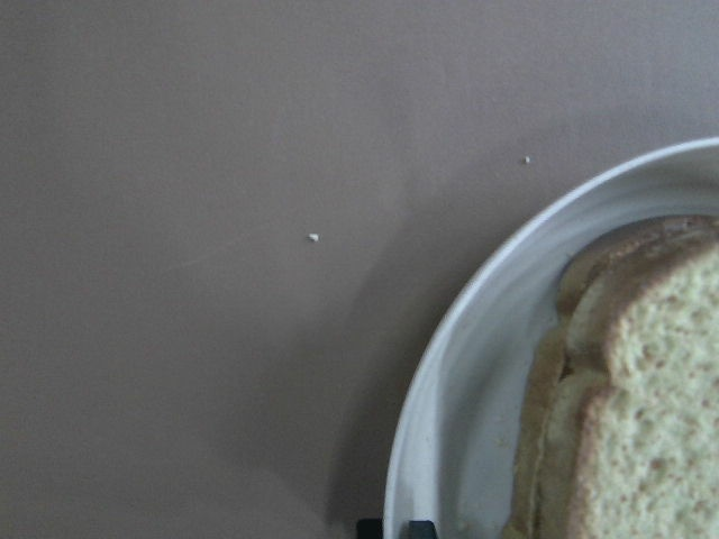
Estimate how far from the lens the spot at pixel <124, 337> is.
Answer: around 6.0 inches
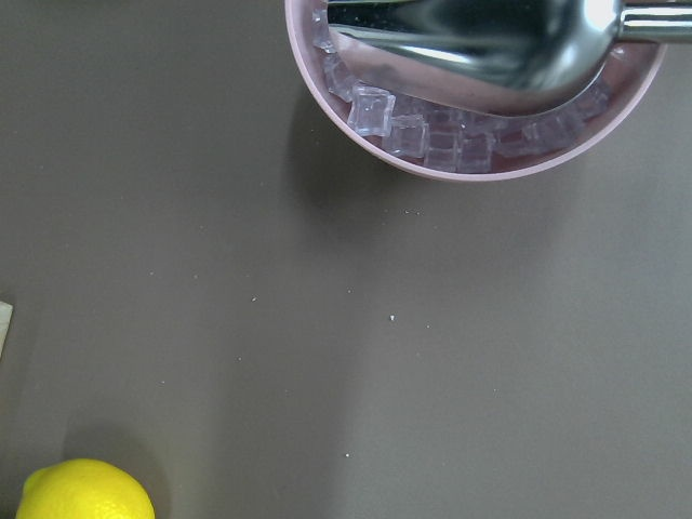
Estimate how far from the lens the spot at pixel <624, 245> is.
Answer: around 13.5 inches
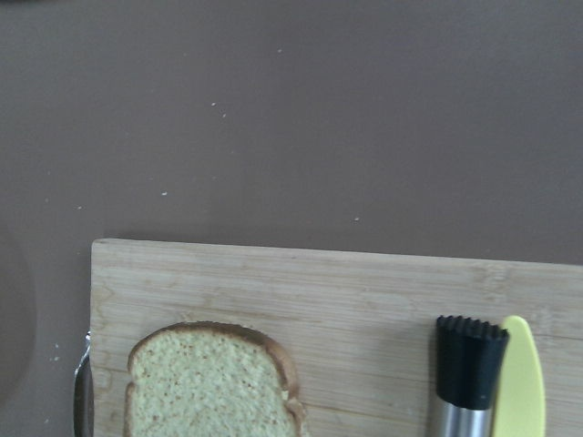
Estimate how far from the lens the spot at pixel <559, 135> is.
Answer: around 8.6 inches
